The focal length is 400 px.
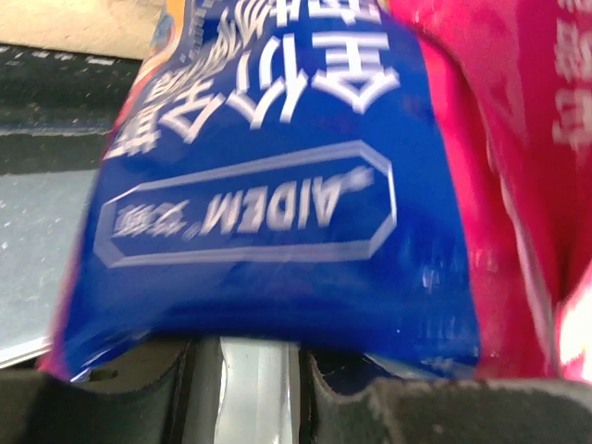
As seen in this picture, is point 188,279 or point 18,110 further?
point 18,110

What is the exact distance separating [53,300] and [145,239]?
513mm

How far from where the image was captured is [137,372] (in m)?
0.071

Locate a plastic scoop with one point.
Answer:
[253, 388]

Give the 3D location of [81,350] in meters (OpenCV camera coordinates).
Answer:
(-0.052, 0.031, 0.092)

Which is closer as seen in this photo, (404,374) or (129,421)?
(129,421)

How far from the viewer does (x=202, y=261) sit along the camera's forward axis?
93 millimetres

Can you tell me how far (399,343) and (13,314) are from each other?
56.3 centimetres

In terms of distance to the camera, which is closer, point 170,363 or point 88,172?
point 170,363

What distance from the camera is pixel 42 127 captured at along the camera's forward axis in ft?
0.916

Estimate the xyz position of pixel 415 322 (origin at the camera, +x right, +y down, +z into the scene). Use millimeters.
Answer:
(24, 20, 82)

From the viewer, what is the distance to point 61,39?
239 mm

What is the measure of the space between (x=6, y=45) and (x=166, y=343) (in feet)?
0.773

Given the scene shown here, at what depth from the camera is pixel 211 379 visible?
0.103 metres

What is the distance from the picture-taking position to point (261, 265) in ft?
0.294

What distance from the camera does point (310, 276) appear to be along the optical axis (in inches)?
3.42

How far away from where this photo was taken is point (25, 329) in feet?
1.771
